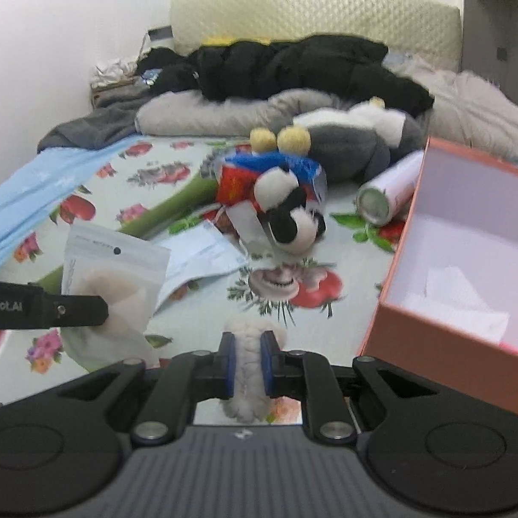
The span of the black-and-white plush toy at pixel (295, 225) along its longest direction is 109 millimeters.
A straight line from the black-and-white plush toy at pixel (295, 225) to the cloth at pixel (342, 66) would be 473 millimeters long.
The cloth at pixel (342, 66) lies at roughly 569 millimeters from the camera.
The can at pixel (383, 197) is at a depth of 387 millimeters.
